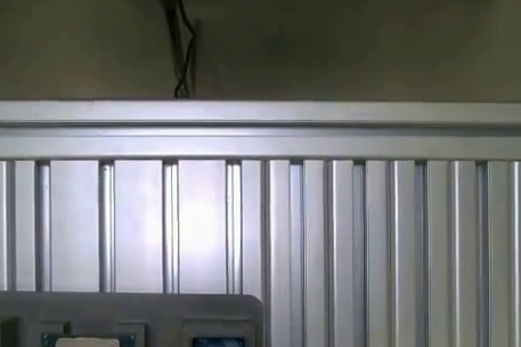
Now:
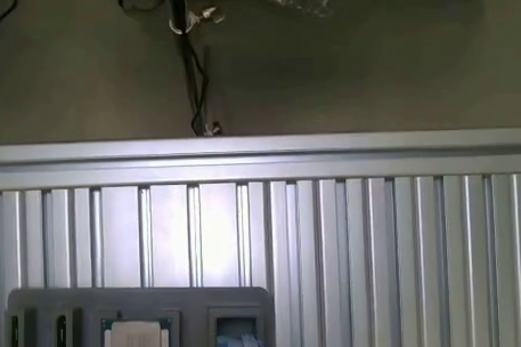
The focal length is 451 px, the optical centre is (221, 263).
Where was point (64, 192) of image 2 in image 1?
[2, 165]
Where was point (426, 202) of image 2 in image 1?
[466, 193]
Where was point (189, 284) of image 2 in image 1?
[162, 290]
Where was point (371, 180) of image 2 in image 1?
[397, 163]
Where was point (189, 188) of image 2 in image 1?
[166, 166]
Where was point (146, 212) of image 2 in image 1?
[109, 195]
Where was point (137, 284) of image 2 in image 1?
[95, 288]
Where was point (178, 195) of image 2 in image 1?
[151, 174]
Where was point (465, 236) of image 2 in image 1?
[512, 238]
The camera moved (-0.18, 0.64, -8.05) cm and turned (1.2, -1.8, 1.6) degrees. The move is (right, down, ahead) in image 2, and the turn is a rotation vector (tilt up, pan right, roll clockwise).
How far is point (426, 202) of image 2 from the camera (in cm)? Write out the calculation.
Same point in image 1: (466, 193)
Lens distortion: small
With the camera's turn undone = (466, 193) rotated by (-1.2, 1.8, -1.6) degrees = (482, 194)
Disparity in x = 482 - 426 = 56 px
Pixels from centre = 482 - 221 = 261 px
Depth = (focal length * move right - pixels from centre * move ahead) / disparity = (451 * (-0.18) - 261 * (-8.05)) / 56 = (-81.18 - (-2101.05)) / 56 = 2019.87 / 56 = 36.1 cm
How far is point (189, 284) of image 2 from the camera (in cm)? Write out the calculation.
Same point in image 1: (162, 290)
Lens distortion: small
With the camera's turn undone = (162, 290) rotated by (-1.2, 1.8, -1.6) degrees = (177, 301)
Disparity in y = 301 - 284 = 17 px
Pixels from centre = 301 - 263 = 38 px
Depth = (focal length * move down - pixels from centre * move ahead) / disparity = (451 * 0.64 - 38 * (-8.05)) / 17 = (288.64 - (-305.9)) / 17 = 594.54 / 17 = 35.0 cm
